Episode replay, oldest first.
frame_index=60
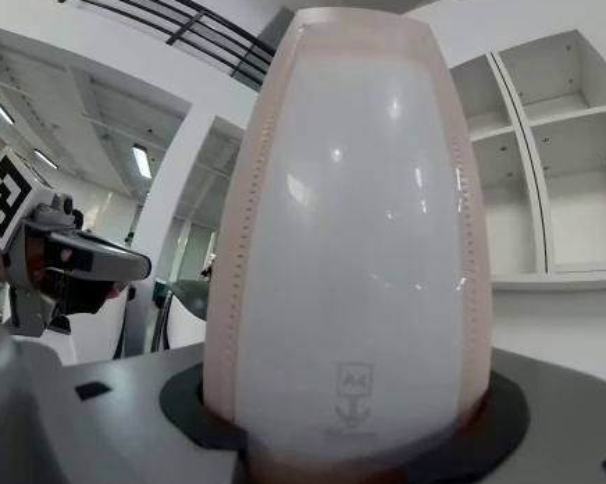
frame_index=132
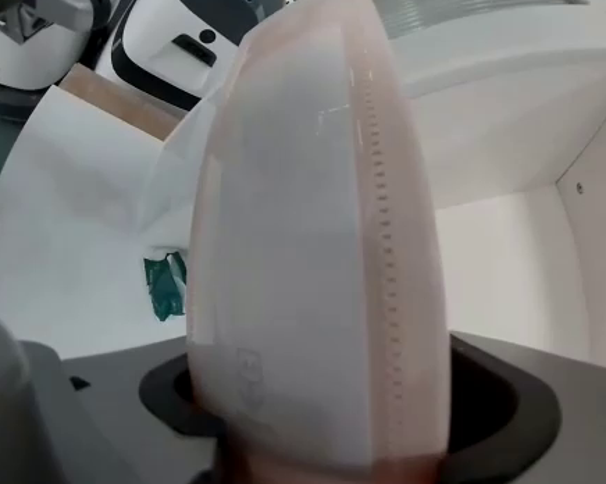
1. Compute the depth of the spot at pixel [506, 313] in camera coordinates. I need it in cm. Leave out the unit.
18.8
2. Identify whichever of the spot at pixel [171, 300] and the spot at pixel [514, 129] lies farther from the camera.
spot at pixel [171, 300]
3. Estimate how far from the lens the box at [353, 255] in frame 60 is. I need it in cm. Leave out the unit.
6.1
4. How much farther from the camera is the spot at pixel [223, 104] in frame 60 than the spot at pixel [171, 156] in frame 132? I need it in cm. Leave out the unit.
105.6
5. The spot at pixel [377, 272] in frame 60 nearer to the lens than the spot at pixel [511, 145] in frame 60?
Yes
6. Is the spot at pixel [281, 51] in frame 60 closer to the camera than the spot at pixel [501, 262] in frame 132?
Yes
